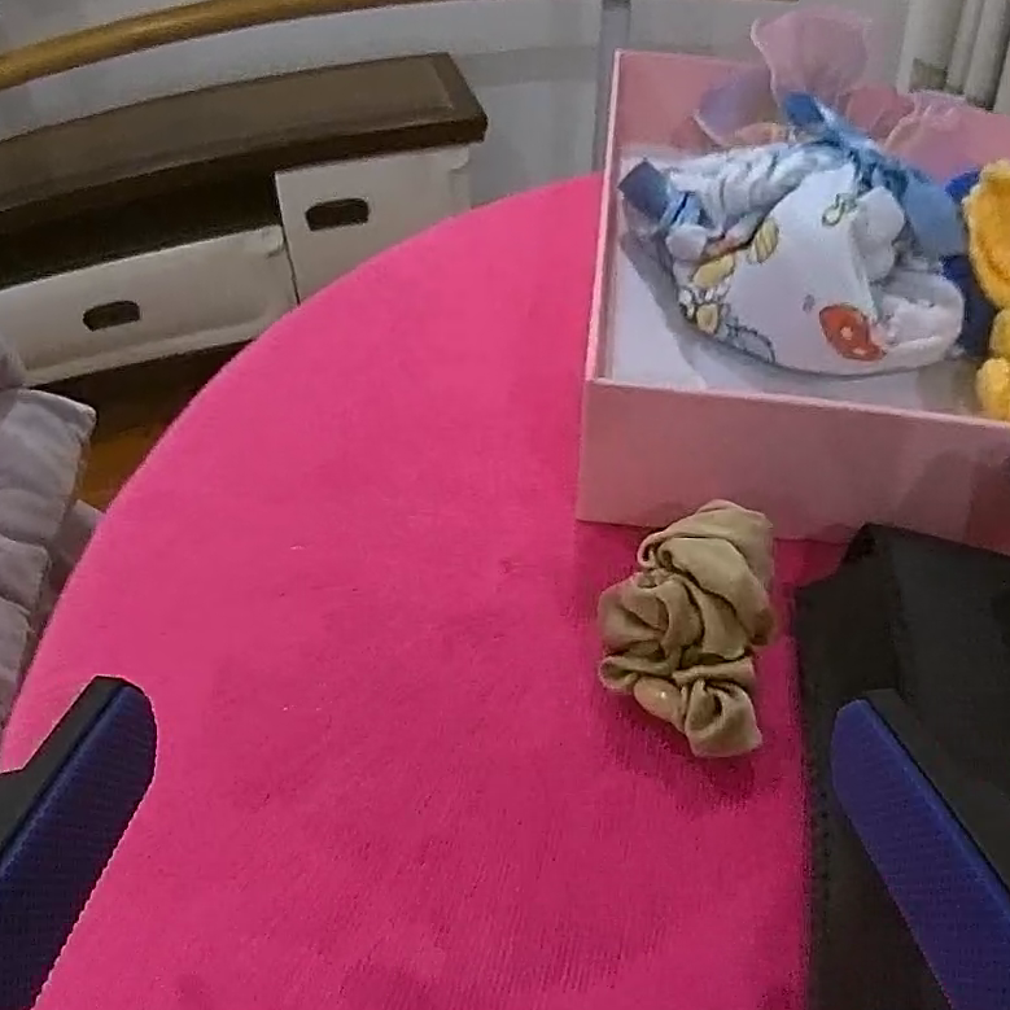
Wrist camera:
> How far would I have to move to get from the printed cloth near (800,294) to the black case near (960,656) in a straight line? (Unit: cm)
10.8 centimetres
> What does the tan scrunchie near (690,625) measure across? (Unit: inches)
1.5 inches
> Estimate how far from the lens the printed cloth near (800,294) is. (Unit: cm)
21.0 centimetres
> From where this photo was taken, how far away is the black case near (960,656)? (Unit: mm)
149 millimetres
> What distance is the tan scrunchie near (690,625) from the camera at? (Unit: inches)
6.4 inches
